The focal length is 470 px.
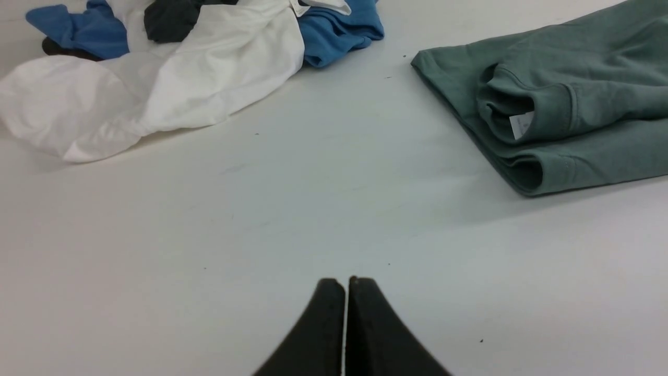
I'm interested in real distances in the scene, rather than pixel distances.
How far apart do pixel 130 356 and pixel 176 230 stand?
3.79 inches

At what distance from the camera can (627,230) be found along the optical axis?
282 millimetres

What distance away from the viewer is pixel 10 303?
11.80 inches

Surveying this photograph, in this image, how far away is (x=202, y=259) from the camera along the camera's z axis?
308mm

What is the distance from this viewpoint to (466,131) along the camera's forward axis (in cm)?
37.6

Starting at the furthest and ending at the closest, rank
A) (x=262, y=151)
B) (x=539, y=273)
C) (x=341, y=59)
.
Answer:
(x=341, y=59), (x=262, y=151), (x=539, y=273)

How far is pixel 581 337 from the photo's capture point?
0.773 ft

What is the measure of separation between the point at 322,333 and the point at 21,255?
0.33m

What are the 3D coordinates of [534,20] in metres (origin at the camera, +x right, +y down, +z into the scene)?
(0.216, -0.190, 0.518)

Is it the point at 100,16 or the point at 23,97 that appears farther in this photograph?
the point at 100,16

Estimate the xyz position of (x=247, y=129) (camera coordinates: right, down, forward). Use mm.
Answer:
(-80, -58, 422)

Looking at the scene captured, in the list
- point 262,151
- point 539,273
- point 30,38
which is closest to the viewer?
point 539,273

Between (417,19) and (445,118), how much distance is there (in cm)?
22.1

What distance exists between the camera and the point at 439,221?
0.31 metres

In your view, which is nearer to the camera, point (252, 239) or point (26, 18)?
point (252, 239)

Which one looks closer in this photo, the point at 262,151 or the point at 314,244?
the point at 314,244

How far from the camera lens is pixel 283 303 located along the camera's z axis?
0.27m

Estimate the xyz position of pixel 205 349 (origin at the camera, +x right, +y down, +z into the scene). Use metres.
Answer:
(-0.071, 0.085, 0.257)

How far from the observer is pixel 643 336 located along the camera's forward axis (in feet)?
0.76

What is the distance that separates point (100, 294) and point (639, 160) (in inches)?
13.70

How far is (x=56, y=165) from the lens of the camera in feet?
1.35

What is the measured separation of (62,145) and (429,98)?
32.3cm

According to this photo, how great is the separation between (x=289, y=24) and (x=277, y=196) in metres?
0.22
